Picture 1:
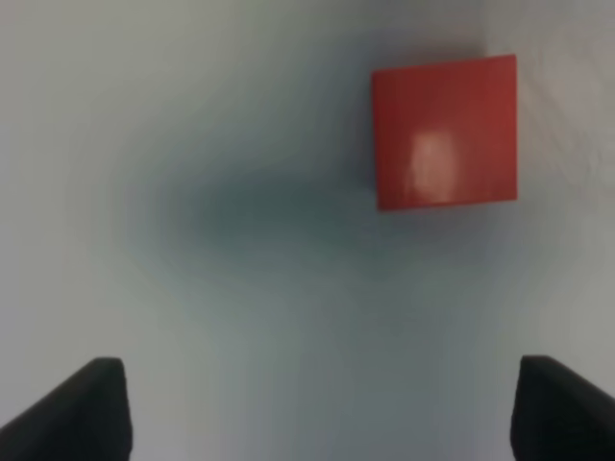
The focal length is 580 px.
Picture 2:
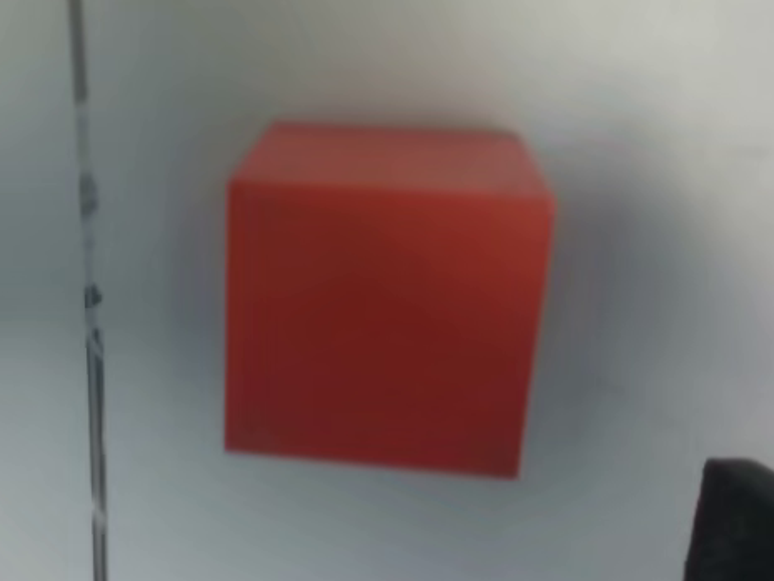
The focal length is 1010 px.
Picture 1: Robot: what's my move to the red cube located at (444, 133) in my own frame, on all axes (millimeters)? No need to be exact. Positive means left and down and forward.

[-35, -36, 67]

